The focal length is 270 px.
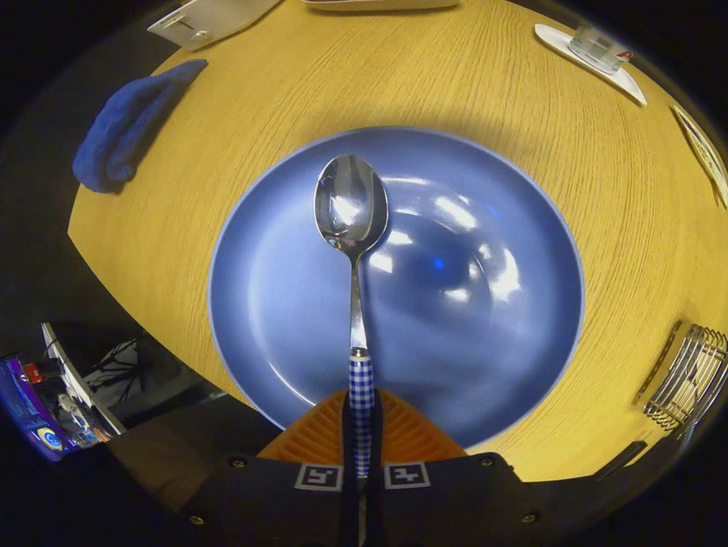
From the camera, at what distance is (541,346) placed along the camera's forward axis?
120mm

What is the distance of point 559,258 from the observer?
0.360 ft

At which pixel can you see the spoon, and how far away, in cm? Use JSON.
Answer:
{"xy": [351, 227], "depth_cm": 13.7}

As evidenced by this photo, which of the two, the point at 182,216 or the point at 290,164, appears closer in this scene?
the point at 290,164

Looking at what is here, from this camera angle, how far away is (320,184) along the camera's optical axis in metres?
0.14

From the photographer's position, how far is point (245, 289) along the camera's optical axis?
0.489 ft

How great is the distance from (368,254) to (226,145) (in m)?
0.16

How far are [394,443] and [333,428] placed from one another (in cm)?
2.7

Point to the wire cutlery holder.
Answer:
(692, 376)

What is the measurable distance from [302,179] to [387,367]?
0.13 m

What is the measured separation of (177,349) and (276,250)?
0.16m

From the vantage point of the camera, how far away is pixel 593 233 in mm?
124

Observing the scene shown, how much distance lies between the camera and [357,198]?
133 mm

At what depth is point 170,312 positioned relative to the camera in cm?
19.4

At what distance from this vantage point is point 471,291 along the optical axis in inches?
5.37

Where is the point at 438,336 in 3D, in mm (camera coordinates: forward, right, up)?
(141, 41, -39)

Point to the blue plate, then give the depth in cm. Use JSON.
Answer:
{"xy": [293, 327], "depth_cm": 15.4}

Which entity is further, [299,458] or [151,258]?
[151,258]

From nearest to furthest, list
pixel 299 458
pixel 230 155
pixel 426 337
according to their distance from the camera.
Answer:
pixel 299 458 < pixel 426 337 < pixel 230 155

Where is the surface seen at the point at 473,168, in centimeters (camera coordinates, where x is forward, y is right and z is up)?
(12.1, 5.6, 6.2)

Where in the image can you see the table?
[473,87]
